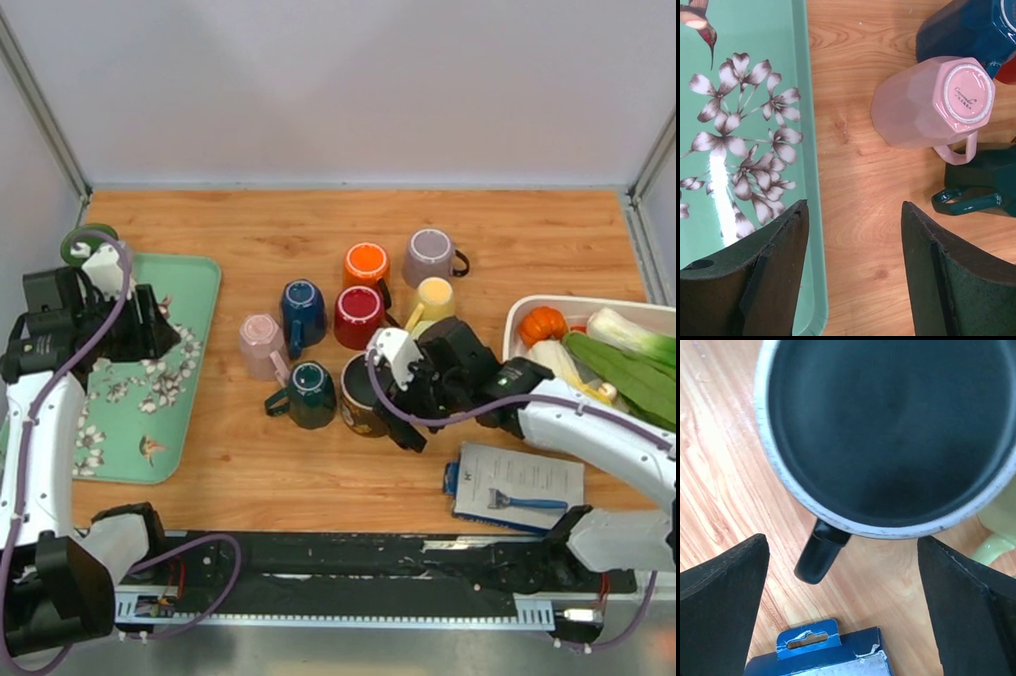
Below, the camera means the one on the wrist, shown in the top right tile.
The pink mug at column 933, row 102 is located 128 millimetres from the end effector's fingertips.
